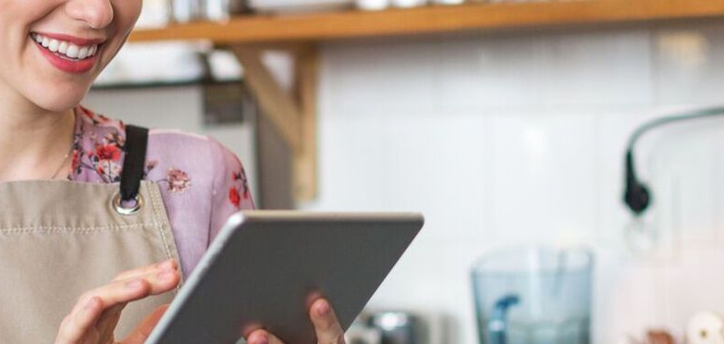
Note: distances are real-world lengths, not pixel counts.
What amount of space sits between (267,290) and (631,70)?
1.26 m

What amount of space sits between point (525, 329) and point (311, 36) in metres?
0.48

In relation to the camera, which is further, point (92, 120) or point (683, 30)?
point (683, 30)

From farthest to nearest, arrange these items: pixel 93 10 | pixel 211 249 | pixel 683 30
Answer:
pixel 683 30 → pixel 93 10 → pixel 211 249

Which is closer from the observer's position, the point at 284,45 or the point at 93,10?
the point at 93,10

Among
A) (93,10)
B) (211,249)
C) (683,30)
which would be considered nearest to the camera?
(211,249)

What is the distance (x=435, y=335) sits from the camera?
249 cm

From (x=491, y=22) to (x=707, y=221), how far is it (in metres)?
0.42

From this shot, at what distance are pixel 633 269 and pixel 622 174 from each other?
0.13m

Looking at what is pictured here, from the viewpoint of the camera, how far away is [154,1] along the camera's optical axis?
8.87ft

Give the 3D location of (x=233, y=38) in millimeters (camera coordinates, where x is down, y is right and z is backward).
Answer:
(-183, -176, -2332)

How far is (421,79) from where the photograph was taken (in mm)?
2480

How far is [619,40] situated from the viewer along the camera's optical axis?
2.33 meters

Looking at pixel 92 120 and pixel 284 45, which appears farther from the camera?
pixel 284 45

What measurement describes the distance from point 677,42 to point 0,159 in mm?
1120

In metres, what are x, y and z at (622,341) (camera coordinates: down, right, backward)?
(0.23, 0.36, -2.36)

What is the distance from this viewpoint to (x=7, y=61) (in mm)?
1352

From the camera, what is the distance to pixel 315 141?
2.55 meters

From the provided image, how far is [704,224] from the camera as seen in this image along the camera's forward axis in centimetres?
229

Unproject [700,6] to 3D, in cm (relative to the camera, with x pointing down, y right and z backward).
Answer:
(-19, 40, -200)

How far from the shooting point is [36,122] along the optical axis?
1448 mm

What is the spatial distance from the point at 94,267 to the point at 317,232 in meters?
0.37

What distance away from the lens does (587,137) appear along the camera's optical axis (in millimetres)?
2362
